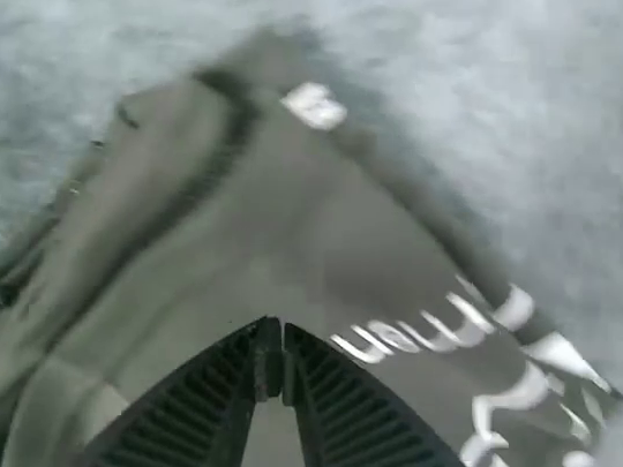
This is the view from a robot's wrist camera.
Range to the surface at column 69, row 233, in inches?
6.2 in
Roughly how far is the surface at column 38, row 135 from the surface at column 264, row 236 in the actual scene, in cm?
7.0 cm
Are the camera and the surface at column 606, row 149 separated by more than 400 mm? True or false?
False
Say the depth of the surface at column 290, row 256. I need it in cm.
15.7 cm
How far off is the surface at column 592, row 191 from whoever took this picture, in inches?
6.1 in
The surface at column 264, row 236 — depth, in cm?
15.5 cm
